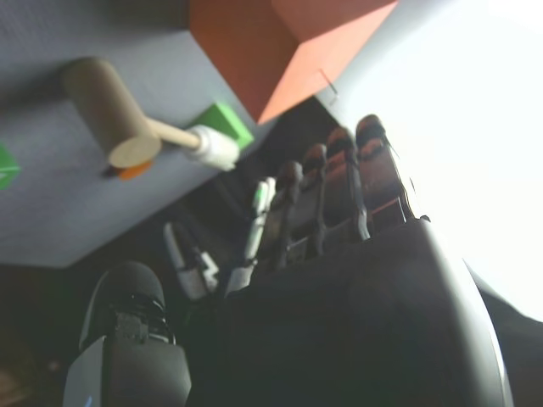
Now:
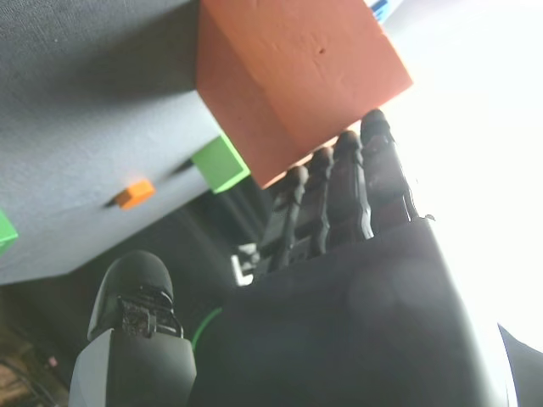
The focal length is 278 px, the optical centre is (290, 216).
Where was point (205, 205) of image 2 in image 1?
[205, 198]
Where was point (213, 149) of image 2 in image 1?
[210, 117]
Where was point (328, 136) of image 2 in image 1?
[320, 27]
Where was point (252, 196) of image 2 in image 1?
[251, 187]
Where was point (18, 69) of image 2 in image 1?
out of view
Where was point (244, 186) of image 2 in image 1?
[243, 178]
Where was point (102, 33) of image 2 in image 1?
out of view
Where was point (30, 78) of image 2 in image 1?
out of view
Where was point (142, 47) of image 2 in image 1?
out of view
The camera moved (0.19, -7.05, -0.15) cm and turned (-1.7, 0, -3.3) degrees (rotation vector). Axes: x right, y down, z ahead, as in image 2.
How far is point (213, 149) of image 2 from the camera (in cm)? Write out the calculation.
Match in image 1: (210, 117)
Lens distortion: small
With the camera's turn undone = (210, 117) rotated by (1.7, 0, 3.3) degrees = (215, 103)
Disparity in y = 103 - 149 = -46 px
Pixels from centre = 103 - 216 = -113 px
Depth = (focal length * move down - pixels from centre * move ahead) / disparity = (278 * (-7.05) - (-113) * (-0.15)) / (-46) = (-1959.9 - 16.95) / (-46) = -1976.85 / (-46) = 43.0 cm
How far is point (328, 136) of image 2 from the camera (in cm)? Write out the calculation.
Match in image 1: (320, 27)
Lens distortion: small
With the camera's turn undone = (320, 27) rotated by (1.7, 0, 3.3) degrees = (332, 17)
Disparity in y = 17 - 136 = -119 px
Pixels from centre = 17 - 216 = -199 px
Depth = (focal length * move down - pixels from centre * move ahead) / disparity = (278 * (-7.05) - (-199) * (-0.15)) / (-119) = (-1959.9 - 29.85) / (-119) = -1989.75 / (-119) = 16.7 cm
